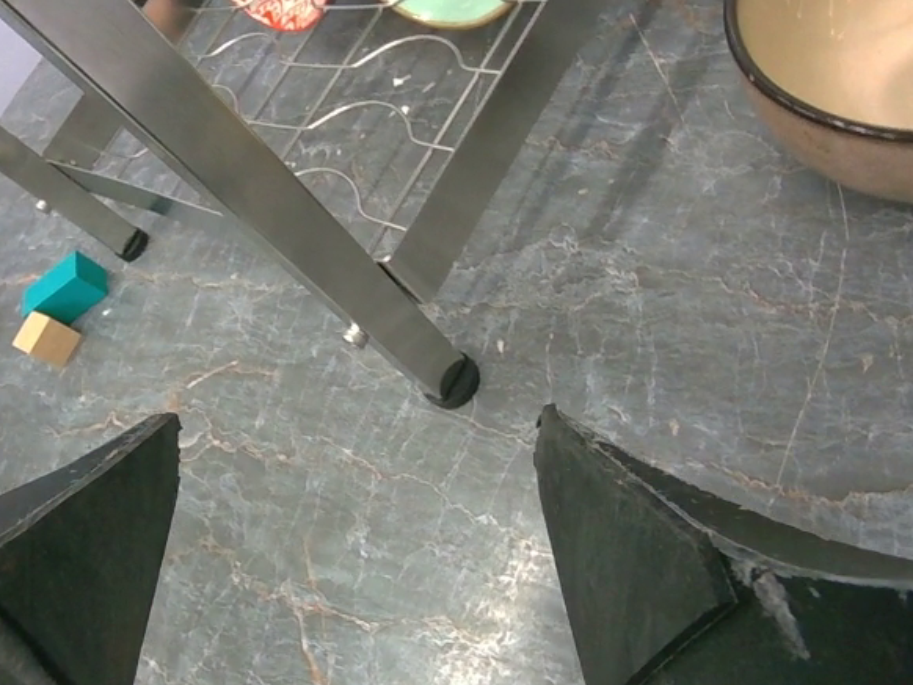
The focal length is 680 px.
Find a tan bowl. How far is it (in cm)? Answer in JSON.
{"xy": [882, 57], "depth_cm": 22.6}
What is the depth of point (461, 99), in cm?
31.2
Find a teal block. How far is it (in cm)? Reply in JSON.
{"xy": [65, 293], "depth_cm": 42.4}
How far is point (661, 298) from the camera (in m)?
0.244
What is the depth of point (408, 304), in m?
0.231
